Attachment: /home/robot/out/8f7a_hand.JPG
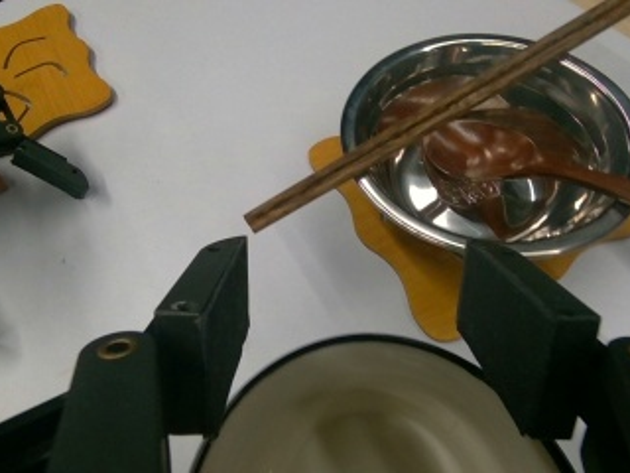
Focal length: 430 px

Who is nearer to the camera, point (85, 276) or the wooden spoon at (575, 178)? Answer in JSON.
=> {"estimate": "wooden spoon at (575, 178)"}
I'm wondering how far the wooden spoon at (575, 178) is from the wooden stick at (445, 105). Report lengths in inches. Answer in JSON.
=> {"estimate_in": 2.6}
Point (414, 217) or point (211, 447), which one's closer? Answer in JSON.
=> {"estimate": "point (211, 447)"}
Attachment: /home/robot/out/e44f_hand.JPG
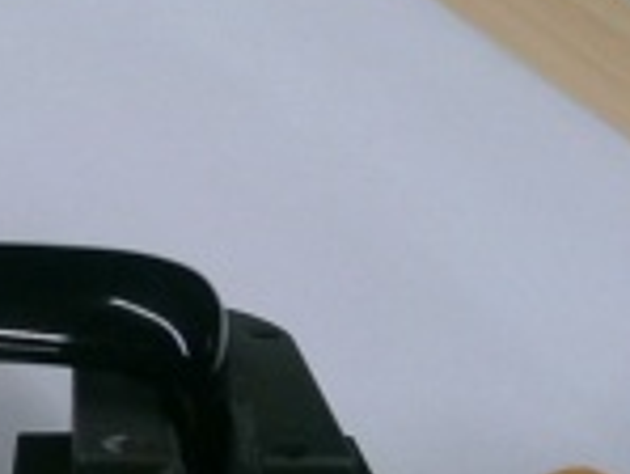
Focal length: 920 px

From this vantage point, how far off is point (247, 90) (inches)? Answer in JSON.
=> {"estimate_in": 11.0}
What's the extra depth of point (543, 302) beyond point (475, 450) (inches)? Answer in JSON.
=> {"estimate_in": 1.4}
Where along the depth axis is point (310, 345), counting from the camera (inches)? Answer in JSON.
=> {"estimate_in": 8.9}
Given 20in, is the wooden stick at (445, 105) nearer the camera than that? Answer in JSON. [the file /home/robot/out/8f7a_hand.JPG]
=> {"estimate": true}
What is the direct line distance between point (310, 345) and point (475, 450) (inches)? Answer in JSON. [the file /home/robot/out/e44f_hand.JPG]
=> {"estimate_in": 1.7}
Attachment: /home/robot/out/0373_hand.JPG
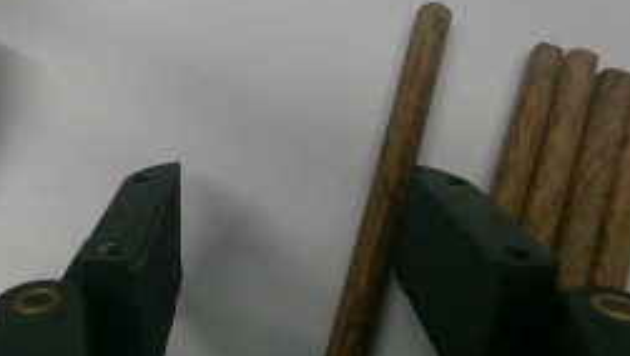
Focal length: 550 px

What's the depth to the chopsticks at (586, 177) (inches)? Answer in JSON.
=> {"estimate_in": 4.7}
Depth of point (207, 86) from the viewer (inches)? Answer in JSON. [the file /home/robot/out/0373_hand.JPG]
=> {"estimate_in": 5.0}
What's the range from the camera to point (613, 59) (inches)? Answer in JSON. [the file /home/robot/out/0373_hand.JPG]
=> {"estimate_in": 5.4}
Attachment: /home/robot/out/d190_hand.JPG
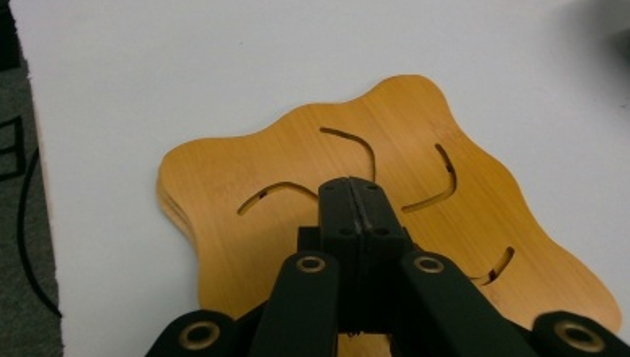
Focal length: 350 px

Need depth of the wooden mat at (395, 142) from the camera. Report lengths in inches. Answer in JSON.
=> {"estimate_in": 6.3}
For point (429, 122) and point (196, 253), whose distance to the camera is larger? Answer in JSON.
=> {"estimate": "point (429, 122)"}
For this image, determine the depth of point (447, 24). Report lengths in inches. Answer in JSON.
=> {"estimate_in": 8.9}
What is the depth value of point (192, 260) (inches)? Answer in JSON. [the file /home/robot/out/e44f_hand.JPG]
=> {"estimate_in": 9.2}
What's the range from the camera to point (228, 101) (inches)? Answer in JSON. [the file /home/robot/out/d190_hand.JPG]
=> {"estimate_in": 7.2}
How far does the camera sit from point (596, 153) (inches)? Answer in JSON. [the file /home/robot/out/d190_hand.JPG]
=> {"estimate_in": 7.0}
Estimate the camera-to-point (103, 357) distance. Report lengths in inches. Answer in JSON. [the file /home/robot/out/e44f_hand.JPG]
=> {"estimate_in": 3.2}
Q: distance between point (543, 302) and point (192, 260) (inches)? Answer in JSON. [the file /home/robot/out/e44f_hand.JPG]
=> {"estimate_in": 3.5}
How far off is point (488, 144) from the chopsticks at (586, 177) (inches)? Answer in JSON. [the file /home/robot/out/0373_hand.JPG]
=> {"estimate_in": 0.8}
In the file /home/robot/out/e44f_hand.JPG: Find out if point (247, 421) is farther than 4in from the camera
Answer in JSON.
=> {"estimate": false}
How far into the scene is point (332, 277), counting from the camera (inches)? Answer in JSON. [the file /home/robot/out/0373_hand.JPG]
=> {"estimate_in": 4.5}
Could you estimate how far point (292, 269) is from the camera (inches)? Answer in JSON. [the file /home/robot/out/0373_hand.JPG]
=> {"estimate_in": 4.5}
